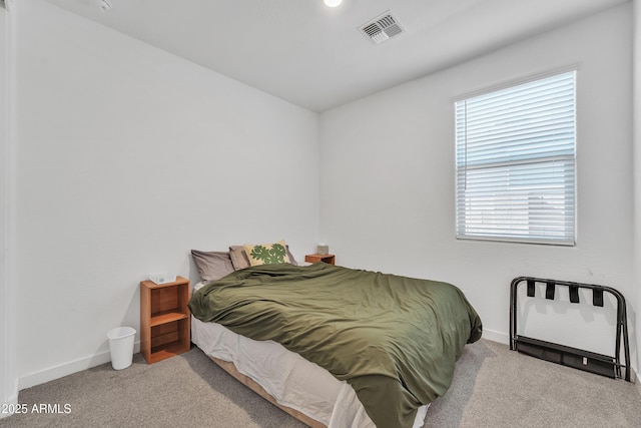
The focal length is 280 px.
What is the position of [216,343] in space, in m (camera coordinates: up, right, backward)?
(-1.04, -0.83, -2.24)

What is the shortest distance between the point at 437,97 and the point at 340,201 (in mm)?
1814

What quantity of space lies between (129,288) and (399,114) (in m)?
3.42

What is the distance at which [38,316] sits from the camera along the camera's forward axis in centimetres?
205

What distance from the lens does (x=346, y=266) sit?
4004mm

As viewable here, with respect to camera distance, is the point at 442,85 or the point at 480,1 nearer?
the point at 480,1

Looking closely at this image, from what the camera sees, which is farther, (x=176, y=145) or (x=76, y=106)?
(x=176, y=145)

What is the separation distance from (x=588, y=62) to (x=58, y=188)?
4.35 metres

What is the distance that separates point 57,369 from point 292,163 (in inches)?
123

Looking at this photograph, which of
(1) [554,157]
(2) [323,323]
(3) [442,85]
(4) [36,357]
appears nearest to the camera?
(2) [323,323]

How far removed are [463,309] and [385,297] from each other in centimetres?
72

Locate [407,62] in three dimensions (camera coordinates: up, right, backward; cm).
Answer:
(159, 91, -295)

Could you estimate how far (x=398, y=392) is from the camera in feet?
3.93

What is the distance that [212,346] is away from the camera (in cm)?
228

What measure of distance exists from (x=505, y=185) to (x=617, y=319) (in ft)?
4.30

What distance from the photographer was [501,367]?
226cm

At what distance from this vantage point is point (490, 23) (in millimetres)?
2340

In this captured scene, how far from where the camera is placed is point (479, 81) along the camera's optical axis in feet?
9.36

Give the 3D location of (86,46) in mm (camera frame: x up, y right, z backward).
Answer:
(1372, -1918, -2291)

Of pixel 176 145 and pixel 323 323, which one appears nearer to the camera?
pixel 323 323

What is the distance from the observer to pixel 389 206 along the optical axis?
3566 millimetres

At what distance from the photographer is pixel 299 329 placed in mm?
1643

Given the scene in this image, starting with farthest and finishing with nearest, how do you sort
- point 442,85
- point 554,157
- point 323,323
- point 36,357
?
point 442,85, point 554,157, point 36,357, point 323,323
